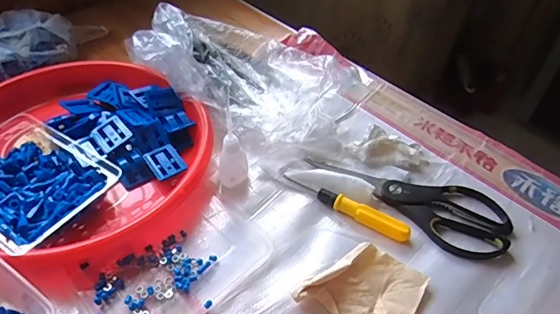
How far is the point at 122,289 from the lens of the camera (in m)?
0.39

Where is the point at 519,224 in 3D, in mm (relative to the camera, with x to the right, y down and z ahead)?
(255, 72, 463)

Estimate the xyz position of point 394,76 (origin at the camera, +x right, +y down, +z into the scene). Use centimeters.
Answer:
(42.6, -29.9, 161.1)

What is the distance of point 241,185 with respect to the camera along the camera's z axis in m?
0.49

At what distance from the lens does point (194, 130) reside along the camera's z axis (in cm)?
52.0

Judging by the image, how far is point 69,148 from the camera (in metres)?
0.47

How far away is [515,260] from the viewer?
1.424ft

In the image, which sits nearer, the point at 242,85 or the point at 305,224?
the point at 305,224

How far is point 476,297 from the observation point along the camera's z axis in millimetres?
403

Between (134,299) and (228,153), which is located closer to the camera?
(134,299)

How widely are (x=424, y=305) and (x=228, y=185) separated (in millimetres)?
233

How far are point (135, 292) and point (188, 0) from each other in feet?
1.92

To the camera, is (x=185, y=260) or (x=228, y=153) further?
(x=228, y=153)

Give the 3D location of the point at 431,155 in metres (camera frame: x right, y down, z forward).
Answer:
(0.187, -0.002, 0.534)

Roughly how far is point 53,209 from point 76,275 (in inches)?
2.82

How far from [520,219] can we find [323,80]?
0.27 meters

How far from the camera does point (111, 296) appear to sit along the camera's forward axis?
38.8 centimetres

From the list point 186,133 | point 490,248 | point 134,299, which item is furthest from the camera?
point 186,133

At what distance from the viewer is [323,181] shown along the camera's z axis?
0.47 m

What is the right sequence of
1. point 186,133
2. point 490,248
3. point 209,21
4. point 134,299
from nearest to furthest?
1. point 134,299
2. point 490,248
3. point 186,133
4. point 209,21

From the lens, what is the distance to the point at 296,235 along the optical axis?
1.453 feet

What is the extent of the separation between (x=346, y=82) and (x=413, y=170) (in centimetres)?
17.4

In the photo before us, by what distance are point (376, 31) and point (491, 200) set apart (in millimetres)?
1056
